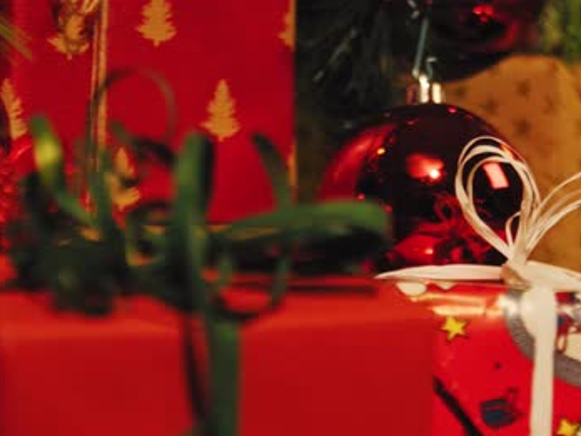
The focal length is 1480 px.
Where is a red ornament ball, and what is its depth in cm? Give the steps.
Position in the image: (424, 184)
Edge pixels: (354, 136), (503, 258)
Size in the image = √((503 - 354)² + (258 - 136)²) = 193 px
Real size ≈ 7.7 cm
Depth = focal length × real size / size in the image = 1480 × 7.7 / 193 = 59.0 cm
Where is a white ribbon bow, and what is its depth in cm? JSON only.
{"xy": [541, 224], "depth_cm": 54.0}
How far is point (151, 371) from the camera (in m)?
0.381
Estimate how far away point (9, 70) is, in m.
0.586
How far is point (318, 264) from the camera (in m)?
0.426
